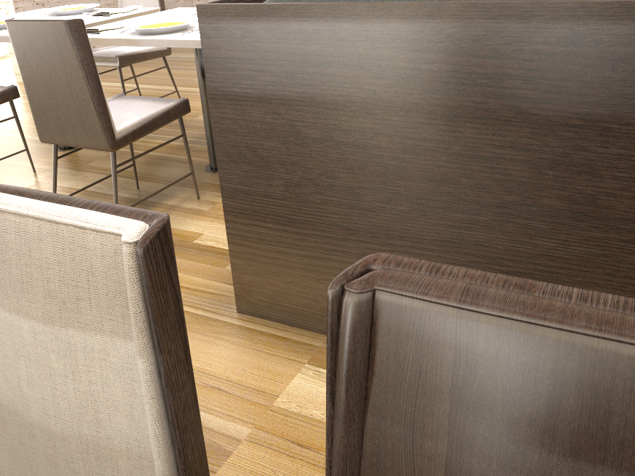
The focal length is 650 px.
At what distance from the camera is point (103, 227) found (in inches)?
25.2

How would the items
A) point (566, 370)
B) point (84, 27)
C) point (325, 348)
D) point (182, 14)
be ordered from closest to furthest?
point (566, 370) < point (325, 348) < point (84, 27) < point (182, 14)

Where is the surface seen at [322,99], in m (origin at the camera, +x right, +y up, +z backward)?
(0.01, 0.36, -1.65)

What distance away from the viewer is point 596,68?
4.34ft

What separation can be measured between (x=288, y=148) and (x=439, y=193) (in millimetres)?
434

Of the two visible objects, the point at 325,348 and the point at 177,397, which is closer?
the point at 177,397

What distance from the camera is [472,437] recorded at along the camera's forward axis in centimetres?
50

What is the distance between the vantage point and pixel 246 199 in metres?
1.91

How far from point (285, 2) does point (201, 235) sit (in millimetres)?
1219

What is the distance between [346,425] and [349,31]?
118 centimetres

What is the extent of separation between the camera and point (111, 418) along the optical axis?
0.73 metres

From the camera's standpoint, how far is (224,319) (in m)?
2.11

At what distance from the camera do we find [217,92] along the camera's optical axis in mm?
1797

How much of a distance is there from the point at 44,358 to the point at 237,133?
3.87ft

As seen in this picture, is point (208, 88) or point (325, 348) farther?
point (325, 348)

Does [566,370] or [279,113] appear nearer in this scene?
[566,370]

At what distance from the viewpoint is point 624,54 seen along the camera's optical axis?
1.29m

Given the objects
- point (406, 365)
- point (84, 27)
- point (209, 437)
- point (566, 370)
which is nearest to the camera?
point (566, 370)

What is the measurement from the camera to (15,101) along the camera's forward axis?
5115 millimetres

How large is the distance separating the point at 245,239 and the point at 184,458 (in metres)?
1.31

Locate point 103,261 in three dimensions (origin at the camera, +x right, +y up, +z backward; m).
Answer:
(-0.22, -0.02, -0.65)

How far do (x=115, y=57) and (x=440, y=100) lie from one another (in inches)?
118

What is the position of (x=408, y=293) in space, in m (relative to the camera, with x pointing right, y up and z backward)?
(0.07, -0.04, -0.50)
